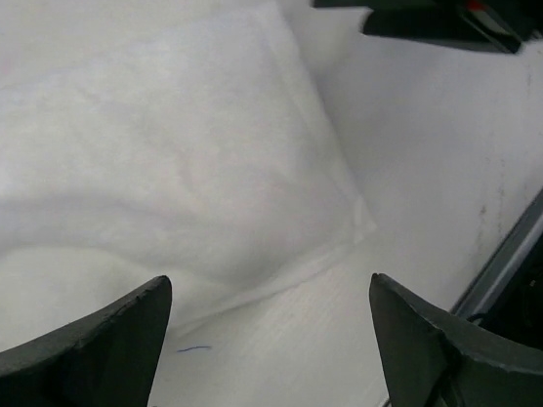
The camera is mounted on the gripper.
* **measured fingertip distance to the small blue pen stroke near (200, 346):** 14.0 centimeters
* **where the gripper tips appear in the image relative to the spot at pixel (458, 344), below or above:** above
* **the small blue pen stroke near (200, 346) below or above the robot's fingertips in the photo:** below
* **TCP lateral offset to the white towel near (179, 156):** left 7.0 centimeters
